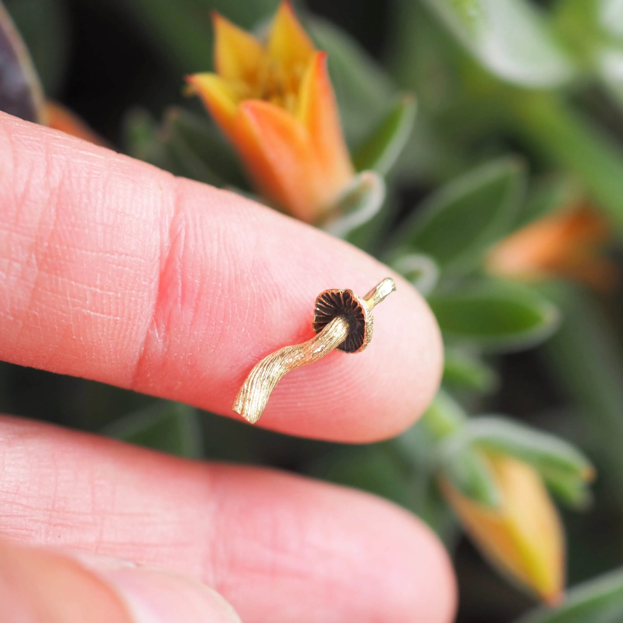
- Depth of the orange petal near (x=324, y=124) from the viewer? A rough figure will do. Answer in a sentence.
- Relative to the camera, the orange petal near (x=324, y=124) sits at a depth of 3 inches.
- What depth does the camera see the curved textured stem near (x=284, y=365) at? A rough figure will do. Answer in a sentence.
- The z-distance from the camera to the curved textured stem near (x=284, y=365) is 3 inches.
